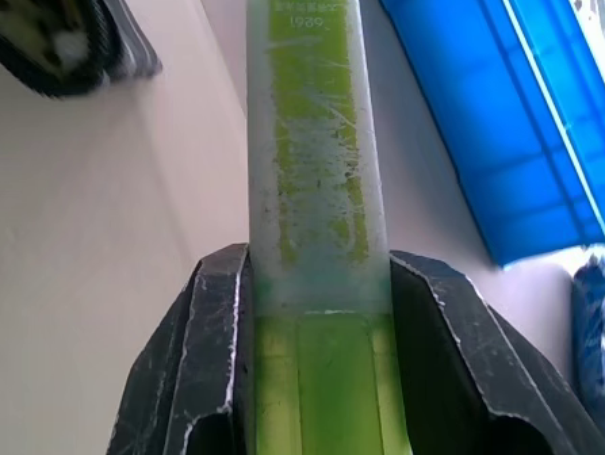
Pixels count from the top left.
How far from the highlighter seen at (310, 123) is point (263, 104)? (in mm) Reply in plain English.
approx 10 mm
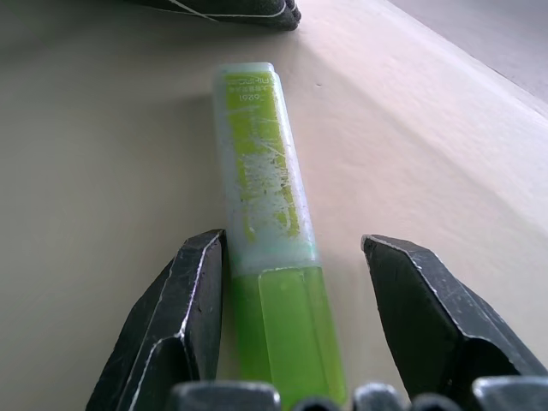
How far from the light-green highlighter seen at (260, 197) is point (355, 218)? (in mm) Reply in plain English.
approx 37 mm
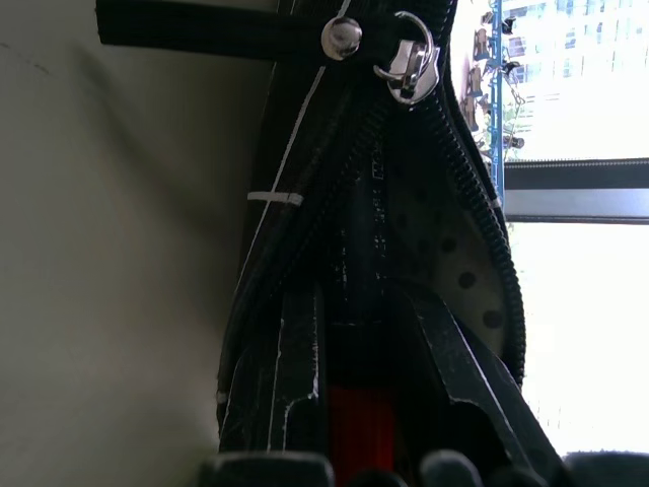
How far from the red marker seen at (356, 431) is point (378, 318)? (in mm) Reply in plain English.
approx 23 mm
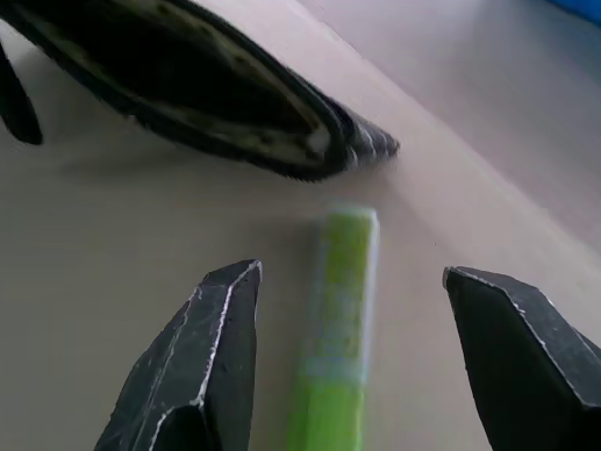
How far from the highlighter seen at (336, 331) is point (143, 378)? (in mm) Reply in plain English.
approx 103 mm
